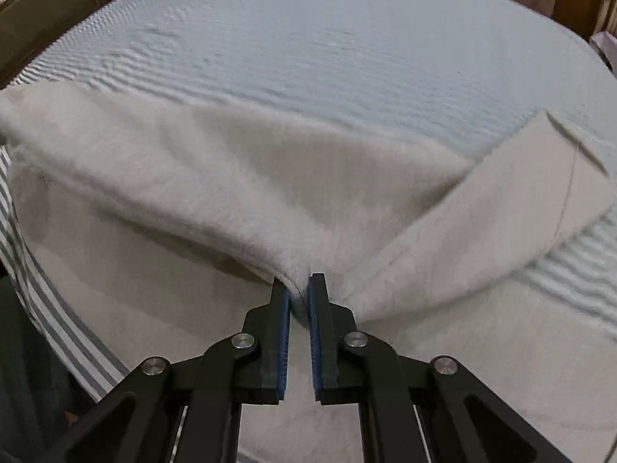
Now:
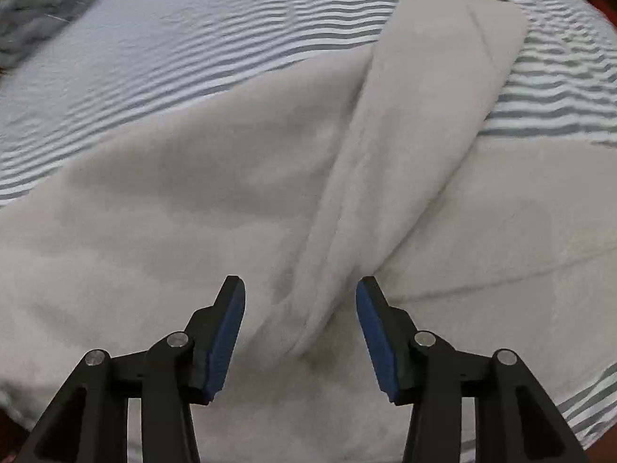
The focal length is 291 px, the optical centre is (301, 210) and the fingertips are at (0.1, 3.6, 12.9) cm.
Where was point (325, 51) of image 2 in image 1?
[439, 143]
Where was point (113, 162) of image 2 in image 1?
[236, 128]
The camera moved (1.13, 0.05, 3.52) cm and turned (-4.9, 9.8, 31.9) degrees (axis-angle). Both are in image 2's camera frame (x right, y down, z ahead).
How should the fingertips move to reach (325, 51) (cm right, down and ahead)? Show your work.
Same point in image 1: (439, 143)
Lens distortion: too large to triangulate
Depth by eye ≈ 21.2 cm
Right of the camera ≈ 2.0 cm
Down from the camera ≈ -12.9 cm
From the fingertips = (right, down, depth) - fingertips = (2.0, -12.9, 21.2) - (0.1, 3.6, 12.9) = (1.9, -16.5, 8.3) cm
Would the fingertips close on that exact spot? no
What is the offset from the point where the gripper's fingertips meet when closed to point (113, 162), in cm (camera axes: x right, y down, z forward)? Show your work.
Same point in image 1: (236, 128)
Lens distortion: too large to triangulate
Depth by eye ≈ 17.4 cm
Right of the camera ≈ -13.4 cm
Down from the camera ≈ -3.4 cm
From the fingertips = (right, down, depth) - fingertips = (-13.4, -3.4, 17.4) - (0.1, 3.6, 12.9) = (-13.5, -7.0, 4.5) cm
Would the fingertips close on that exact spot? no
